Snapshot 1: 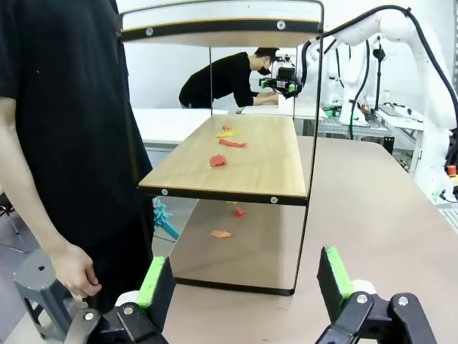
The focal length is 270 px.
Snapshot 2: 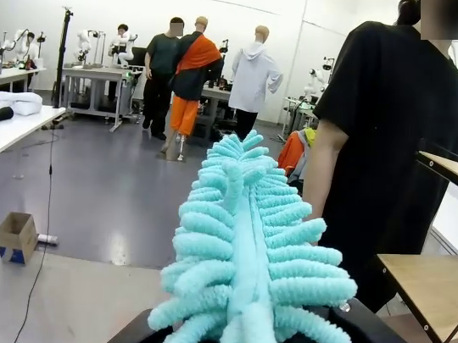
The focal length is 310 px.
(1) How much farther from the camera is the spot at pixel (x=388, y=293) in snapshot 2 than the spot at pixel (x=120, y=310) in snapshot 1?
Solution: 24.1 in.
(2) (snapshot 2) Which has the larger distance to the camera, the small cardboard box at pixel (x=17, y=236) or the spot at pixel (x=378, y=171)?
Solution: The small cardboard box at pixel (x=17, y=236).
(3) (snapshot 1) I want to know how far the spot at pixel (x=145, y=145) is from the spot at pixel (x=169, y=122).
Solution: 10.5 in.
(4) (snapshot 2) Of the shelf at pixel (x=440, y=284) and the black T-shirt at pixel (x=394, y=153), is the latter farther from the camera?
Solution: Yep.
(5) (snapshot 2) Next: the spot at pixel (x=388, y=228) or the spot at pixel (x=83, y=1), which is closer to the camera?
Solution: The spot at pixel (x=388, y=228).
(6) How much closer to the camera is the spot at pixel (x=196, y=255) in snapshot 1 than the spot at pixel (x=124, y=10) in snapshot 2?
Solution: 167.4 in.
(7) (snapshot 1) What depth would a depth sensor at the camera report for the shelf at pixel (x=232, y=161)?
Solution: 15.1 in.
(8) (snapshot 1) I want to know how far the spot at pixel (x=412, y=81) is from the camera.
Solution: 114.8 in.
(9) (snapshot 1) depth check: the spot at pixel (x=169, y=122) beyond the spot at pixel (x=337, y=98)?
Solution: Nope.
